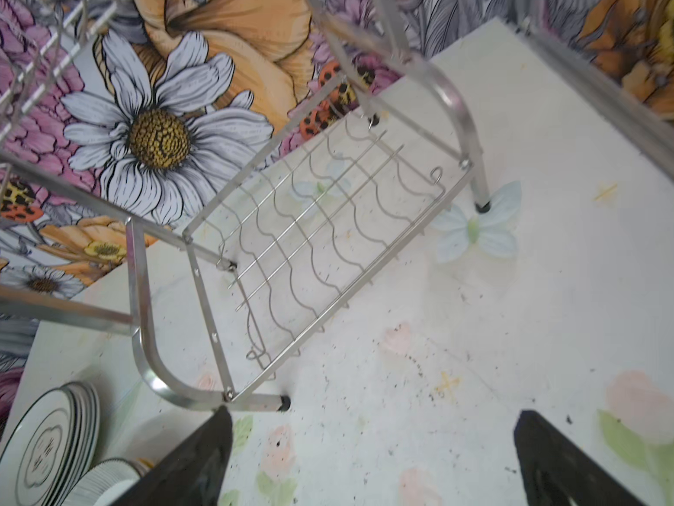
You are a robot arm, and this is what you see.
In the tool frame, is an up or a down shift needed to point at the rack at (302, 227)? down
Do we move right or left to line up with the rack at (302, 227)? left
